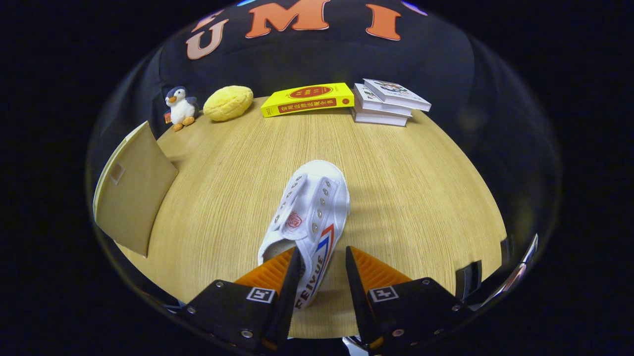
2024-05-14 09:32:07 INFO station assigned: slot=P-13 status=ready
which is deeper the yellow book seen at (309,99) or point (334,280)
The yellow book seen at (309,99)

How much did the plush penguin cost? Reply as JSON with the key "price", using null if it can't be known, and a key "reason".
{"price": null, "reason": "The photo does not show what the penguin cost."}

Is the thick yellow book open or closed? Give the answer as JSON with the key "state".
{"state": "closed"}

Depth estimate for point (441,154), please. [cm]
32.6 cm

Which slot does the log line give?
Slot P-13

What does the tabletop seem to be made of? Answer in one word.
Wood

